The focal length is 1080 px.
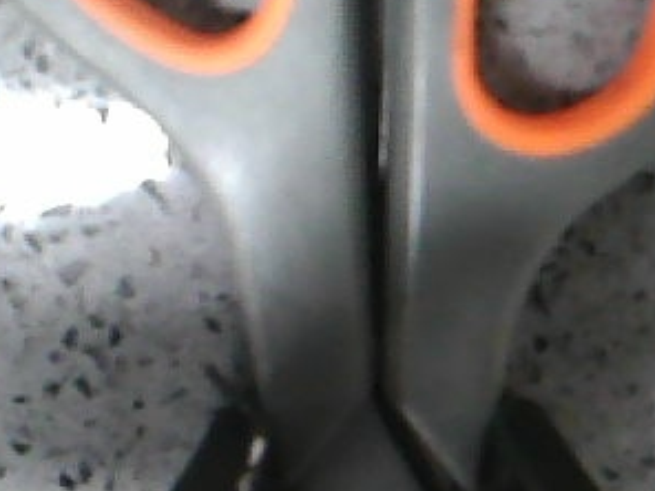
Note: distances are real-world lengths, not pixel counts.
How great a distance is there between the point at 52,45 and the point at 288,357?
0.042 metres

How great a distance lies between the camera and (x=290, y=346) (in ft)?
0.379

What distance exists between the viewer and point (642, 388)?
12.9 centimetres

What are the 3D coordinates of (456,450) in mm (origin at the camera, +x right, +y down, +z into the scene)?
(14, 22, 119)

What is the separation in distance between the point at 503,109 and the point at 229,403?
48 millimetres

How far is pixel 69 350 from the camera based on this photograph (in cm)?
12.7

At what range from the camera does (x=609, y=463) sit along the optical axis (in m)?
0.132

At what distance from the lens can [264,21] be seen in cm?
10.8

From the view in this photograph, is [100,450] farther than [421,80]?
Yes

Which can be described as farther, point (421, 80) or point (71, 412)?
point (71, 412)

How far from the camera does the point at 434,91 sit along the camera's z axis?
0.109m

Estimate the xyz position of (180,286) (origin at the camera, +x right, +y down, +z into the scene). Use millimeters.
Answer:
(-17, 5, 125)

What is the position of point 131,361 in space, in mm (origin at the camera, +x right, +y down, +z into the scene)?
(-23, 13, 128)

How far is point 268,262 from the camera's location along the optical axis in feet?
0.371

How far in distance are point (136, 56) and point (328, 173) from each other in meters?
0.022

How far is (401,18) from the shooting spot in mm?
108

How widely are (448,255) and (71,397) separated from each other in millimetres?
48

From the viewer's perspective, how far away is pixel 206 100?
10.9 centimetres

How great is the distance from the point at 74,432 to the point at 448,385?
45 millimetres
